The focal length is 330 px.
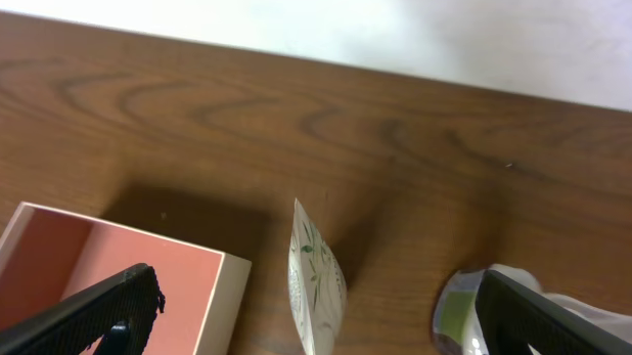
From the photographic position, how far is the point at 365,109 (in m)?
0.40

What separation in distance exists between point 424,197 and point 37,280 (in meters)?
0.39

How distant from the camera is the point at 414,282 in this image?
33.4cm

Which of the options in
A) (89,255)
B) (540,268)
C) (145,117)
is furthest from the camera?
(145,117)

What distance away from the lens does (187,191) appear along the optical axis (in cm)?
37.6

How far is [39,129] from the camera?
41.1 cm

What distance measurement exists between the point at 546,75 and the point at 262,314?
0.39 meters

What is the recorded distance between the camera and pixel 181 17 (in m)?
0.40

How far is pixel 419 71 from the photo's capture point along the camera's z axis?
1.298 feet

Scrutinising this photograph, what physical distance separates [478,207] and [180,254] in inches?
12.66

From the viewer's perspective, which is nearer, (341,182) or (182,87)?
(341,182)

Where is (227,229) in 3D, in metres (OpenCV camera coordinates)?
(-0.096, 0.057, 0.360)

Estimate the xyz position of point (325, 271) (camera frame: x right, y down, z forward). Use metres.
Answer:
(0.005, 0.050, 0.177)

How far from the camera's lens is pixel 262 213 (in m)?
0.36

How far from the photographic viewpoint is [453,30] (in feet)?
1.05

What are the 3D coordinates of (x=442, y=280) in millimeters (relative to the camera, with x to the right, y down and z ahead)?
(126, 103, 333)

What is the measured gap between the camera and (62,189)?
0.38 metres

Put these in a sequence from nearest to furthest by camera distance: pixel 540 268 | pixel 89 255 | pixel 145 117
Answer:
pixel 540 268, pixel 89 255, pixel 145 117

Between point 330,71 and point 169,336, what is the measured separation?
0.35 m

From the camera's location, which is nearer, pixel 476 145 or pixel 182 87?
pixel 476 145

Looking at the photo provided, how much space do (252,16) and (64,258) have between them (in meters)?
0.32

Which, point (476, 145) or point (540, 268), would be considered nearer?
point (540, 268)

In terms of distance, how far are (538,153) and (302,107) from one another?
10.76 inches
